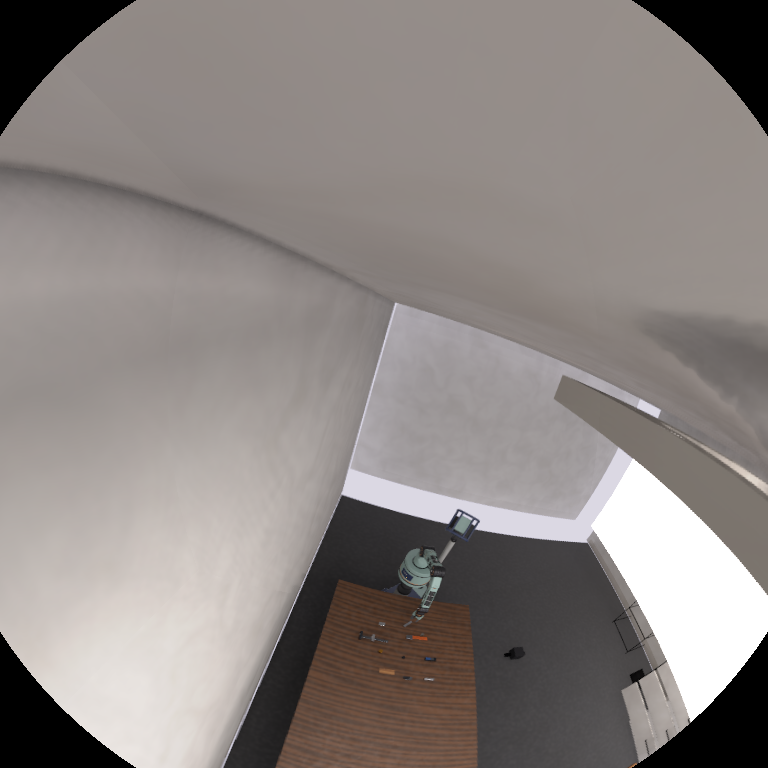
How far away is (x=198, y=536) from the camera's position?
19.17 inches

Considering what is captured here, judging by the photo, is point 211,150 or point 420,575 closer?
point 211,150

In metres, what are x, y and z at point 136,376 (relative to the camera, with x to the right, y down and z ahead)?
(-0.340, -0.010, 0.271)

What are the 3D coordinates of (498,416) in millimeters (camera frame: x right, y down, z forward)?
(2060, 585, 4644)

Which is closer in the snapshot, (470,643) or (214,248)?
(214,248)

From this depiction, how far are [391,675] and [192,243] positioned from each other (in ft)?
8.717

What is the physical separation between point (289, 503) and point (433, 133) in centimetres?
148.7

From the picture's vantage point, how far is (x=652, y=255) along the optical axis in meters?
0.084

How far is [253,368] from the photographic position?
616mm

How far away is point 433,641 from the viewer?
1632 millimetres

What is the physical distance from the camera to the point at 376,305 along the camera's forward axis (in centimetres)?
217.1

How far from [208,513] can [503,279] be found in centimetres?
76.5

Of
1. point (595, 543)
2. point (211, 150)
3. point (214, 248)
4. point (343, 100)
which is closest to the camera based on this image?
point (343, 100)

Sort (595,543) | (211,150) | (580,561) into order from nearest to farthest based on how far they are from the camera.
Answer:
(211,150), (580,561), (595,543)

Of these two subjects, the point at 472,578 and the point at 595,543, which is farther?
the point at 595,543

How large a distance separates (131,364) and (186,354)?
116mm

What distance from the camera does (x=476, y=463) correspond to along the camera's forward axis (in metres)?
4.921

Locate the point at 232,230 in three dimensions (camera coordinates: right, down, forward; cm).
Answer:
(-25.8, -26.2, 37.0)

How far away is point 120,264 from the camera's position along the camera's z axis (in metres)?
0.192

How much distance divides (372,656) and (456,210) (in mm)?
2605

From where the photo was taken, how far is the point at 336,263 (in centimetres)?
68.9

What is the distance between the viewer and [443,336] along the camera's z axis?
14.526 ft

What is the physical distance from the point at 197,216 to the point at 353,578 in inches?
147.72
